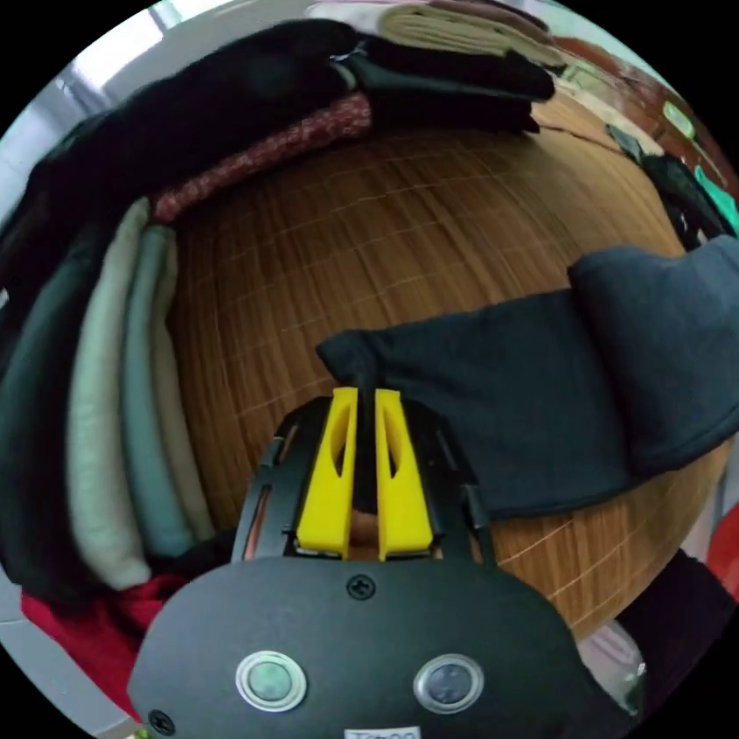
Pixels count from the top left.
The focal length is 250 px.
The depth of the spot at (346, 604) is 37 millimetres.
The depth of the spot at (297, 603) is 36 millimetres.
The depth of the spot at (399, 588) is 41 millimetres.
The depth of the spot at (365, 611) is 36 millimetres.
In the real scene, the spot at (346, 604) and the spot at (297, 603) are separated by 11 millimetres, point to point.
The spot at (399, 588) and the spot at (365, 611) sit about 9 millimetres from each other.
